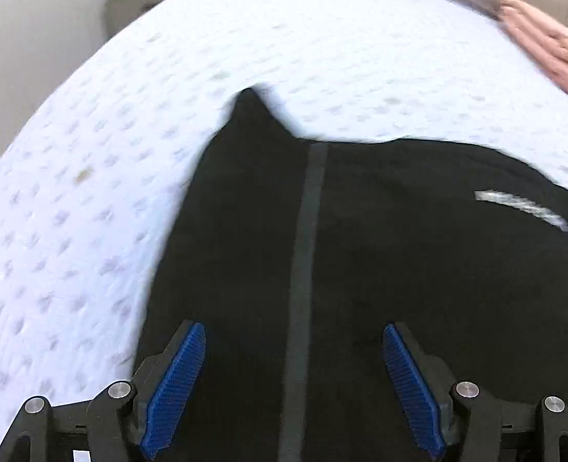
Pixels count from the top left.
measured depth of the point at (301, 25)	51.8 centimeters
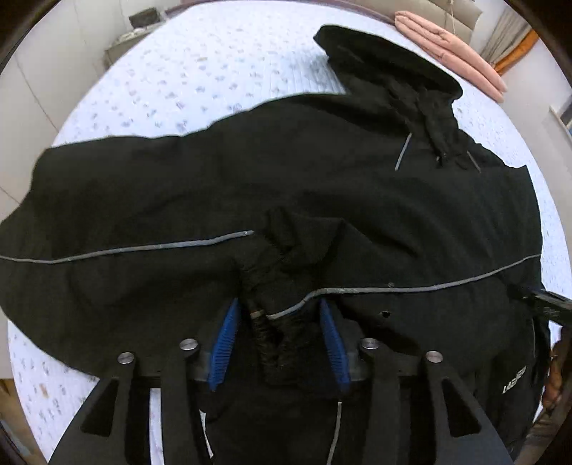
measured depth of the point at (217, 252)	12.3 centimeters
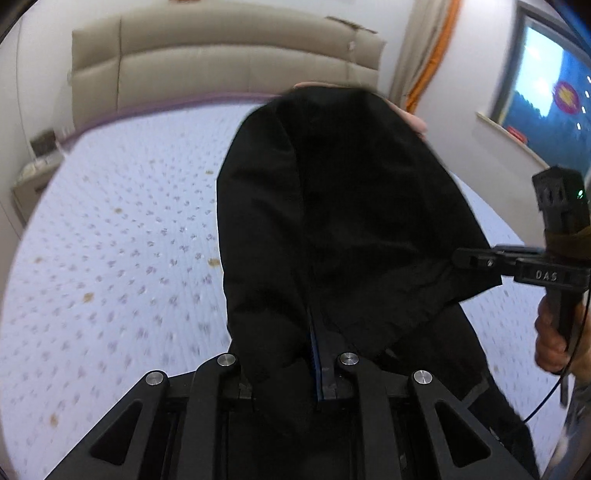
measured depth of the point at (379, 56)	119.8 centimeters
